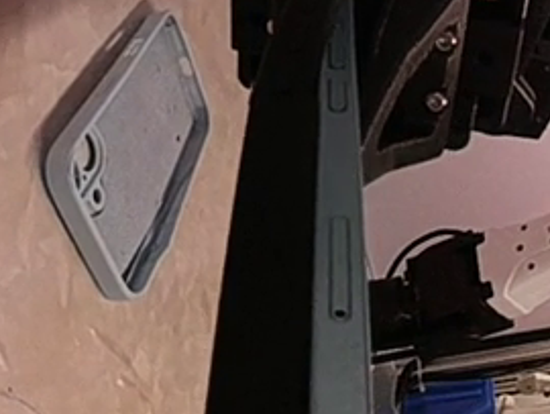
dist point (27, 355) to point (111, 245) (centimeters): 7
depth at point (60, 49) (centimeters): 28
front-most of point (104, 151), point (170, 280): point (104, 151)
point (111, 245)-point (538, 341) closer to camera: point (111, 245)
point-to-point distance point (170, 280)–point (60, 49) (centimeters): 13
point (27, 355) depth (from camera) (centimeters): 23
